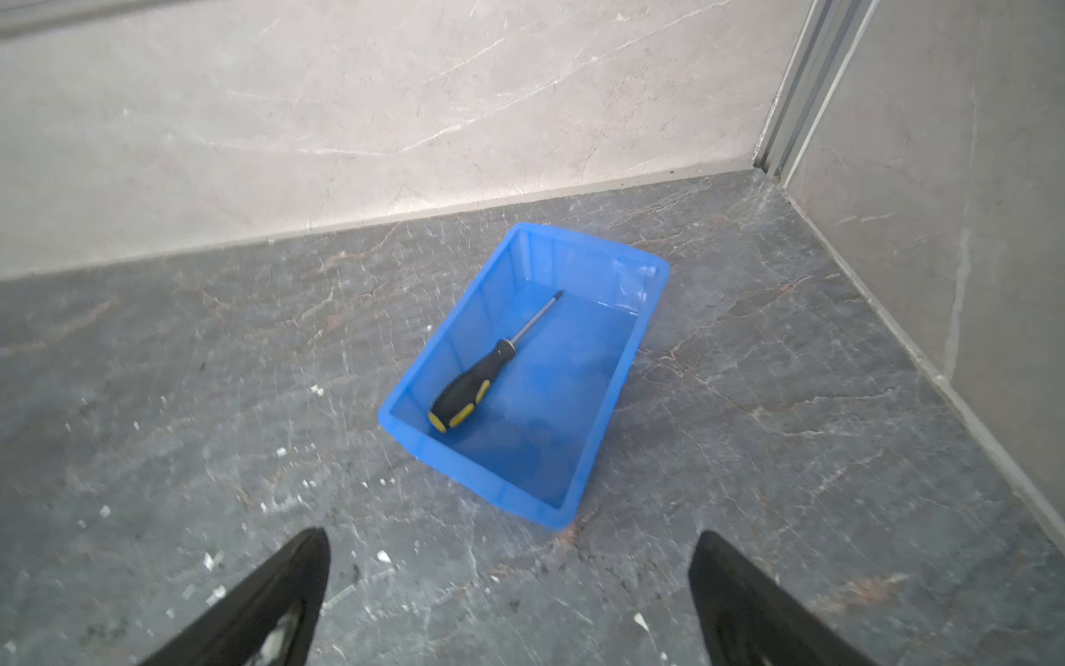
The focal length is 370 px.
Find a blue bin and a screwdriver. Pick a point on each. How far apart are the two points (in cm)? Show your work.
Blue bin: pixel (541, 439), depth: about 27.3 cm
Screwdriver: pixel (478, 375), depth: about 28.7 cm
Gap in the image plane: about 6.3 cm
Depth gap = 28.7 - 27.3 = 1.4 cm
Distance = sqrt(gap in the image plane^2 + depth gap^2) = sqrt(6.3^2 + 1.4^2) = 6.5 cm
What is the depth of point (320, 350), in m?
0.351
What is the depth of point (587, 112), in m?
0.404
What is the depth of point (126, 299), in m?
0.430
